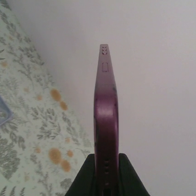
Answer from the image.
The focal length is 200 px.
Pixel column 106, row 51 closer than the magenta phone case seen at column 106, row 103? Return a boolean. -> False
Pixel column 47, row 172 closer than pixel column 54, row 98? Return a boolean. -> True
Pixel column 96, row 181 closer than pixel column 34, row 58? Return a boolean. -> True
From the camera, how far is pixel column 15, row 73 (cm)? -> 49.6cm
Could you estimate how far pixel column 174, row 148 is from the camera (cm)? -> 54.1cm
If I drew a straight line from pixel column 106, row 51 to pixel column 54, row 98, how long would it be (cm)? -> 46.5cm
